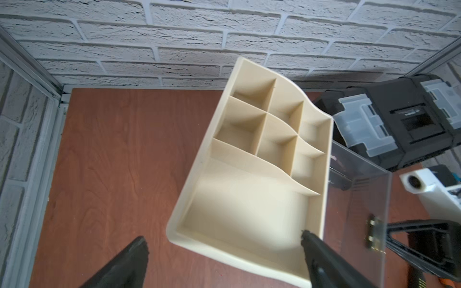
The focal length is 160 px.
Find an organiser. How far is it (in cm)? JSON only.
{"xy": [253, 195], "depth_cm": 19.6}
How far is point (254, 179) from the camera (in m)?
0.201
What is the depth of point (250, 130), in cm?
22.2
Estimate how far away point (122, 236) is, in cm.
36.2
